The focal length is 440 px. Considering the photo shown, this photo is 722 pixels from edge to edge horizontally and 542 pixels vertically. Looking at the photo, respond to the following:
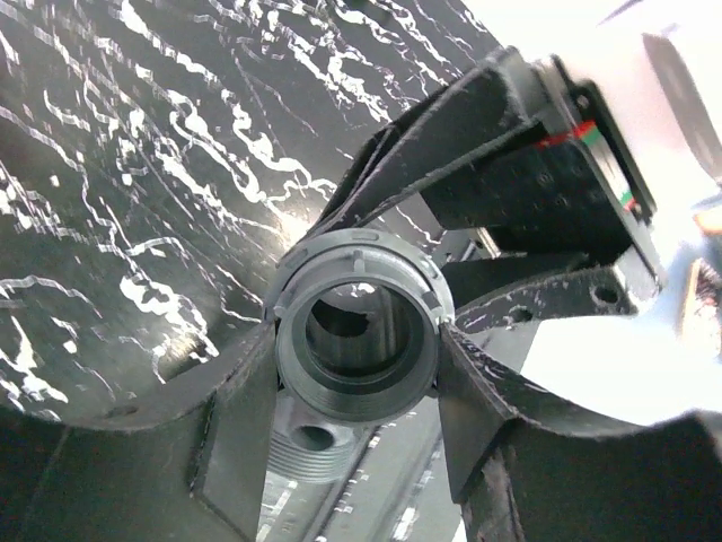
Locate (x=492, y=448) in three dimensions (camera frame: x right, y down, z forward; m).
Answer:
(0.025, 0.033, 0.083)

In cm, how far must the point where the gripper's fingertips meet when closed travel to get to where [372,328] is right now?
1.8

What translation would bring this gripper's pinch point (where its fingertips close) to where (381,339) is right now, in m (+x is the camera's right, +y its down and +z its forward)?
(0.009, 0.004, 0.014)

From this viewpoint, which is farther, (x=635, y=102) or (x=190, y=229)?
(x=190, y=229)

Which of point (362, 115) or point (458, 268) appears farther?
point (362, 115)

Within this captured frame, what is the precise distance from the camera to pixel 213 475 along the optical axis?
8.0cm

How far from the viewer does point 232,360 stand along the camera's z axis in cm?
10.6

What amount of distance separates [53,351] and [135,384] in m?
0.058

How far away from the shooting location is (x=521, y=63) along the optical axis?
12.2 centimetres

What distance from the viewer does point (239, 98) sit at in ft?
1.357

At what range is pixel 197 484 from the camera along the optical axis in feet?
0.239

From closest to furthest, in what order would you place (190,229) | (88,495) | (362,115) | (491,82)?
(88,495)
(491,82)
(190,229)
(362,115)

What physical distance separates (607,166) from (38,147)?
37.9 centimetres

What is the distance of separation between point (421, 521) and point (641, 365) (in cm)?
39.0

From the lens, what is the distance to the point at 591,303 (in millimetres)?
148

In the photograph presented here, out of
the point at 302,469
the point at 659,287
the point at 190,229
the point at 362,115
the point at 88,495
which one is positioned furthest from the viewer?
the point at 362,115

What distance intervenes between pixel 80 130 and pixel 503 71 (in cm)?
35.0

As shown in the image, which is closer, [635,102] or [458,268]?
[635,102]

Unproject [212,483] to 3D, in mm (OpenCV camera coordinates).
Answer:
(-27, 38, 80)

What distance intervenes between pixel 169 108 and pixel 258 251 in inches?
5.75

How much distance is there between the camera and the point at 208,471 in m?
0.078

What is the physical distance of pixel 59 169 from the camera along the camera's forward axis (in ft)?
1.084

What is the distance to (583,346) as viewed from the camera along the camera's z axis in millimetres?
542

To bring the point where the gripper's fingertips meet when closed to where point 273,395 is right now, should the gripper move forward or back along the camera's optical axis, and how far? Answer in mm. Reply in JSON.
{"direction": "back", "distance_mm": 19}

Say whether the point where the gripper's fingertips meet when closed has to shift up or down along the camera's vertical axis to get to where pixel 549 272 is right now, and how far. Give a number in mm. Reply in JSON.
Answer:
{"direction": "up", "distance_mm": 20}

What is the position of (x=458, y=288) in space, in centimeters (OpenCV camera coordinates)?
(4.2, 0.6, 19.1)

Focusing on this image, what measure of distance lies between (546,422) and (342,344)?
103 millimetres
